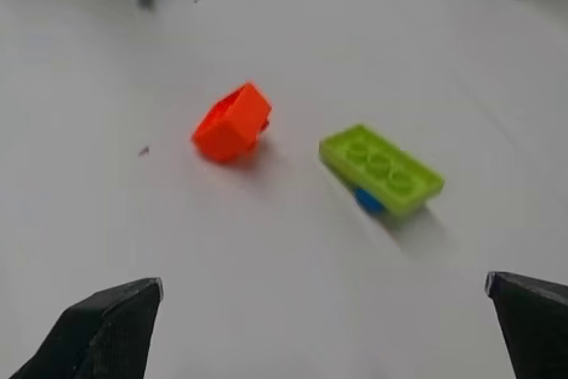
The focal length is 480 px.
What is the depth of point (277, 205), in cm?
25.1
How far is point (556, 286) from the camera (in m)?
0.09
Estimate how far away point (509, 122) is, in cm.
32.6
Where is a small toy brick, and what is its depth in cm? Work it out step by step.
Position in the image: (231, 126)
Endpoints: (207, 156), (264, 98)
Apparent size = √((264 - 207)² + (156 - 98)²) = 81 px
Real size ≈ 4.2 cm
Depth = focal length × real size / apparent size = 480 × 4.2 / 81 = 24.9 cm
